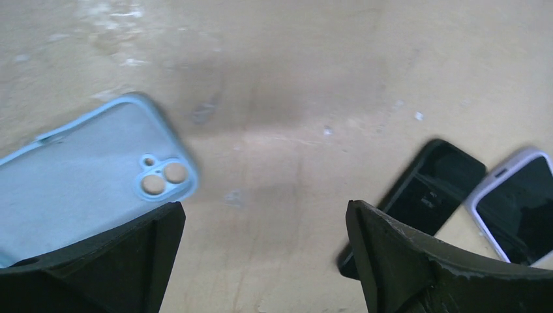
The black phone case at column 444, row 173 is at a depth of 8.9 in.
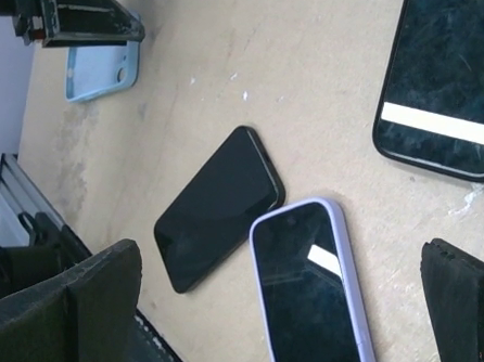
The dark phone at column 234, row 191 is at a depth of 13.6 in.
